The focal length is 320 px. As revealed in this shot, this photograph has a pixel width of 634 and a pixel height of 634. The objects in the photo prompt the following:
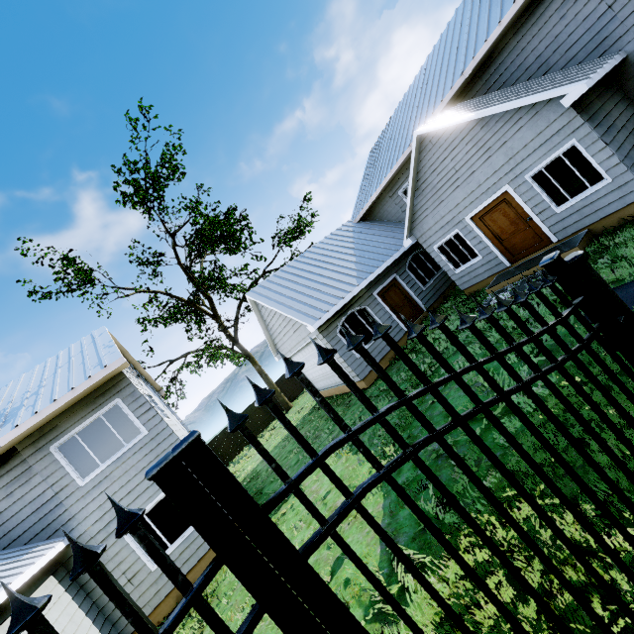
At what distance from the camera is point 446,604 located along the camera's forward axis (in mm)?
1630

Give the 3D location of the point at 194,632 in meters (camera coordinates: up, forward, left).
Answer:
(-6.83, 6.86, 2.65)

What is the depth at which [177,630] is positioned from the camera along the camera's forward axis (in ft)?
24.2

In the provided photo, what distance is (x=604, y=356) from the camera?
5.00m

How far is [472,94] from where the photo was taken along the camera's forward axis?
11.2 metres

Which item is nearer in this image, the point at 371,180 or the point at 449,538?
the point at 449,538

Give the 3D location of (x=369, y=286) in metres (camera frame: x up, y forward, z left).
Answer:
(1.34, 14.06, -2.35)

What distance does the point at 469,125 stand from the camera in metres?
9.18

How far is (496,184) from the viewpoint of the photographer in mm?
9594

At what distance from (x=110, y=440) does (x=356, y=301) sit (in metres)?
9.82

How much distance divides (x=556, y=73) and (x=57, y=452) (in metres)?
17.6

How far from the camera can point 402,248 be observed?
14.7m

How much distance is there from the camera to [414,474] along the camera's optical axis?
5.80 metres

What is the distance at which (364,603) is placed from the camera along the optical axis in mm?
4379

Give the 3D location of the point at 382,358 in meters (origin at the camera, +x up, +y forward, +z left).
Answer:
(-1.71, 13.21, -2.75)

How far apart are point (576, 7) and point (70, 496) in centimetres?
1883

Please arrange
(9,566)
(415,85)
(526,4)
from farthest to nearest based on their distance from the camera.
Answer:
1. (415,85)
2. (526,4)
3. (9,566)

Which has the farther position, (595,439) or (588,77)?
(588,77)

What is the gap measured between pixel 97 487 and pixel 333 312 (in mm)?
9126

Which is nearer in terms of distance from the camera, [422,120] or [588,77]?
[588,77]

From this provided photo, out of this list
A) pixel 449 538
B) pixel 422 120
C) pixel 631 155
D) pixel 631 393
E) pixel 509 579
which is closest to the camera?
pixel 631 393

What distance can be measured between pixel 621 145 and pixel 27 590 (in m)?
16.7

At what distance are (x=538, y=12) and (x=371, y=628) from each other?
48.0ft
